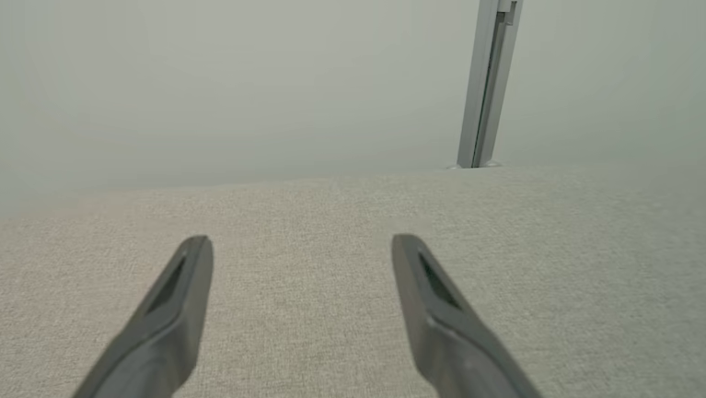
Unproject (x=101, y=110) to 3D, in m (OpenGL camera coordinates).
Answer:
(-0.398, 0.142, -0.685)

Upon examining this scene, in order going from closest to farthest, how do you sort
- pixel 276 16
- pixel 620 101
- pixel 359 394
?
pixel 359 394
pixel 276 16
pixel 620 101

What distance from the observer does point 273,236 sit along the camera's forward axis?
1.192 ft

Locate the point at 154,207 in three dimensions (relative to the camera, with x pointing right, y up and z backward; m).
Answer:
(-0.192, -0.008, -0.419)

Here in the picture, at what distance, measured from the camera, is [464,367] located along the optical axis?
7.3 centimetres

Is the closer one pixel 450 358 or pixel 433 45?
pixel 450 358

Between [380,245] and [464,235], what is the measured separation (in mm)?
69

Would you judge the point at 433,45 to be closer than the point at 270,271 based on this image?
No

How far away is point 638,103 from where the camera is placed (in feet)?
2.71

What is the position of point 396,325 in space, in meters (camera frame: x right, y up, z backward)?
(0.026, -0.077, -0.273)

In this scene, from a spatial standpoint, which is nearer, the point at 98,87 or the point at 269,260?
the point at 269,260

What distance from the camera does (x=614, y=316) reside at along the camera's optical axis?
0.28 m

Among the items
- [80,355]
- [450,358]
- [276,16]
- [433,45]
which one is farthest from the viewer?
[433,45]

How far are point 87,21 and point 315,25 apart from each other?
1.084ft

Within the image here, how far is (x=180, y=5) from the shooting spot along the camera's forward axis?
0.64 meters

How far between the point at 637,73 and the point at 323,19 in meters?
0.54

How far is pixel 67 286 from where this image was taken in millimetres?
308

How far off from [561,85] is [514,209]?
483 millimetres

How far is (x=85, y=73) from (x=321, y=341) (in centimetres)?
61.9

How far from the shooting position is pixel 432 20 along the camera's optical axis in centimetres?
70.4

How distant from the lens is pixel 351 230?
0.37 metres

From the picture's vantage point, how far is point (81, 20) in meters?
0.62

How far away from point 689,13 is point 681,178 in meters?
0.45
